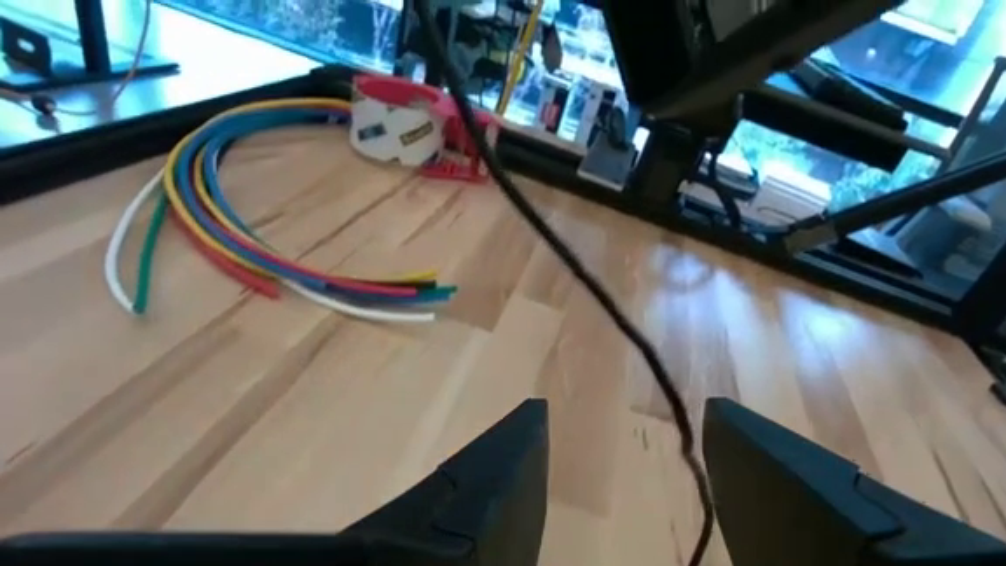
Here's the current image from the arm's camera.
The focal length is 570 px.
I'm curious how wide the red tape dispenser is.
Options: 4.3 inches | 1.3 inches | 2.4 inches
4.3 inches
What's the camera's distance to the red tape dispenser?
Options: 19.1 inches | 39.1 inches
19.1 inches
